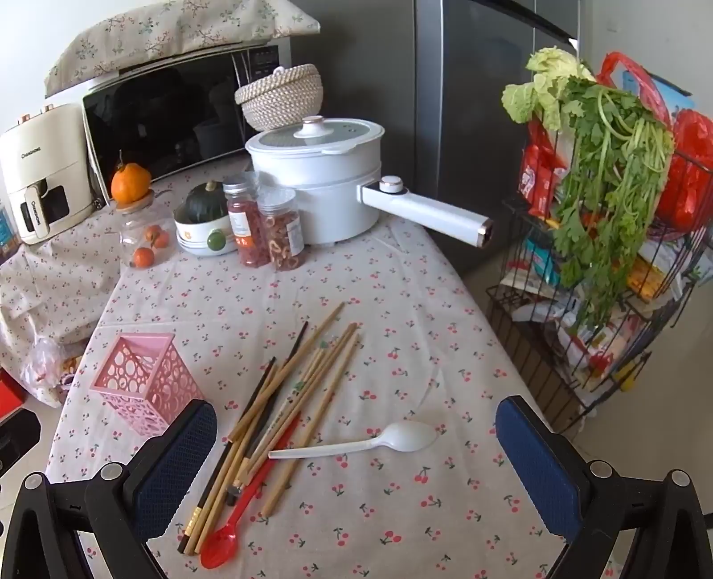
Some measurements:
Work out how far the surface at 494,59 is from the camera's viewpoint. Use centimeters. No need to be exact. Answer: Around 57 centimeters.
distance camera the surface at 207,130
Use centimeters. No need to be exact. Answer: Somewhere near 61 centimeters.
What is the depth separation between the surface at 602,239 and the surface at 194,47, the farther of the two (centimeters)? No need to be exact. Answer: 20 centimeters farther.
Which is the closer of the two, the surface at 608,354 or the surface at 216,207? Answer: the surface at 608,354
How far is the surface at 227,443 from me, looking through this camera (centimeters)? No need to be exact. Answer: The camera is 29 centimeters from the surface at 227,443.
